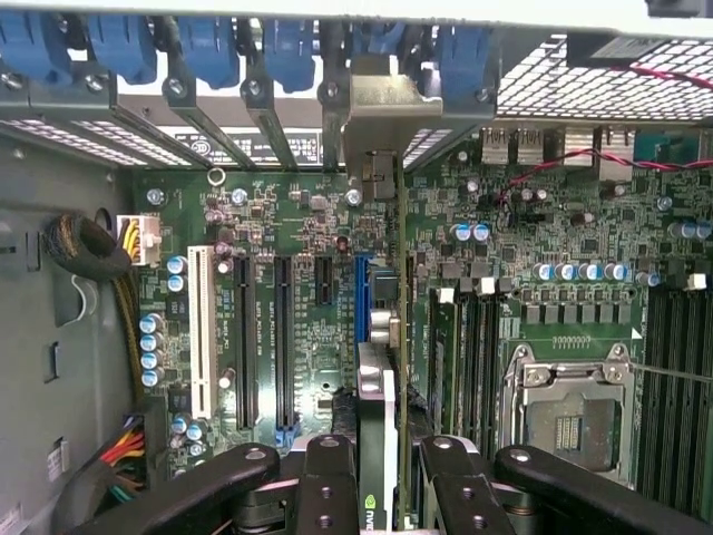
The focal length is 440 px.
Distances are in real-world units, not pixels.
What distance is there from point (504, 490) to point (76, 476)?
0.168 m

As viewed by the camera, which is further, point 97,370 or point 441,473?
point 97,370

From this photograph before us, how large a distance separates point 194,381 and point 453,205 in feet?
0.524

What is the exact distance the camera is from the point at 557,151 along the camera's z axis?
0.689 ft

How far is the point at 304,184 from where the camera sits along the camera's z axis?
0.738 feet

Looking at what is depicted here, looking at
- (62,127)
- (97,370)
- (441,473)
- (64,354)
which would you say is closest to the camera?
(441,473)

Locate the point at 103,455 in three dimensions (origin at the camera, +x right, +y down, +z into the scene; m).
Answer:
(-0.107, 0.077, 0.183)

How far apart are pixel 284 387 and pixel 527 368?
0.131 metres

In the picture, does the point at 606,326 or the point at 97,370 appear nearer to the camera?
the point at 97,370

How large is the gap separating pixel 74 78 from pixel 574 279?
0.773ft

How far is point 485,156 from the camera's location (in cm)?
21.4

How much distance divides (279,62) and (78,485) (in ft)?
0.573

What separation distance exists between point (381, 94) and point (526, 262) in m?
0.152

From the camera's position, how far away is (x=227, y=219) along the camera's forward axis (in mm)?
223

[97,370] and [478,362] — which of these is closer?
[97,370]

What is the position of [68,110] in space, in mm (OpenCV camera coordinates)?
(-76, -43, 116)

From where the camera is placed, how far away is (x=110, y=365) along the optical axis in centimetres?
20.8

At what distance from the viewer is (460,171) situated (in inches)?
9.01

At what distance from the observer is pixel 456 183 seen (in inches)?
9.04

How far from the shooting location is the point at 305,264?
0.228m

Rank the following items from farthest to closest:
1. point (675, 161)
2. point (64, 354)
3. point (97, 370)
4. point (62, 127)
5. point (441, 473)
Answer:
point (675, 161) → point (97, 370) → point (64, 354) → point (62, 127) → point (441, 473)

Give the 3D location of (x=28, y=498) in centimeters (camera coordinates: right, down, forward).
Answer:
(-11.5, 7.9, 15.3)

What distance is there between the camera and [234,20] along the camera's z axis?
0.105 meters
